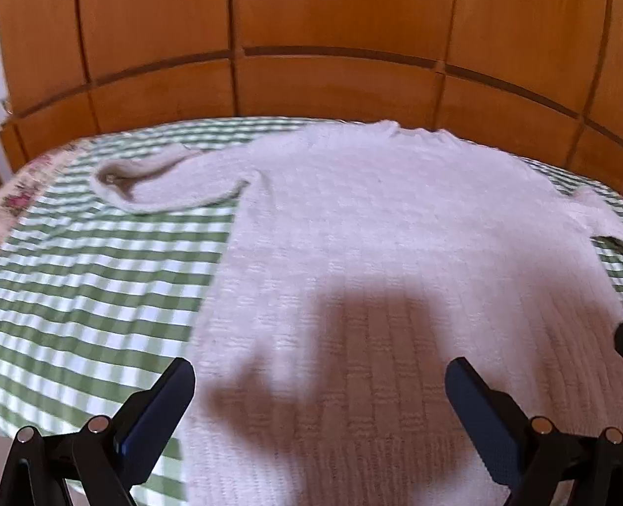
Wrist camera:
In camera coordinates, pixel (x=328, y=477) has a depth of 0.135 m.
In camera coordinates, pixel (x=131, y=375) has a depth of 0.181 m.
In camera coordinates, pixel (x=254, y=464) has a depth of 0.139 m.
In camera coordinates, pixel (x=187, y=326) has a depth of 0.215 m.
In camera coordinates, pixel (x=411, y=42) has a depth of 0.449 m.
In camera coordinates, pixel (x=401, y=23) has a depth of 0.425 m.
